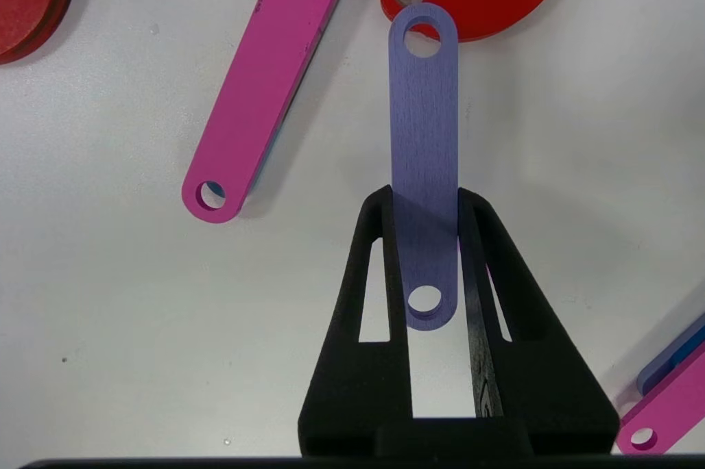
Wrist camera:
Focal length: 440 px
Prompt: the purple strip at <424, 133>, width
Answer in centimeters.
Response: Looks like 1.8 cm.

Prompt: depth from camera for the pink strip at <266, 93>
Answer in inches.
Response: The depth is 5.4 in.

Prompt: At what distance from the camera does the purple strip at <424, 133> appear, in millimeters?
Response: It's 118 mm away.

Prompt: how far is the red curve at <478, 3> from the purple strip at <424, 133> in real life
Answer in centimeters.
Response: About 5.0 cm apart.

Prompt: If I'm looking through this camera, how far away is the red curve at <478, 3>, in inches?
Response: It's roughly 5.3 in from the lens.

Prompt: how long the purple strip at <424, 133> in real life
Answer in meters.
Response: Around 0.089 m long.

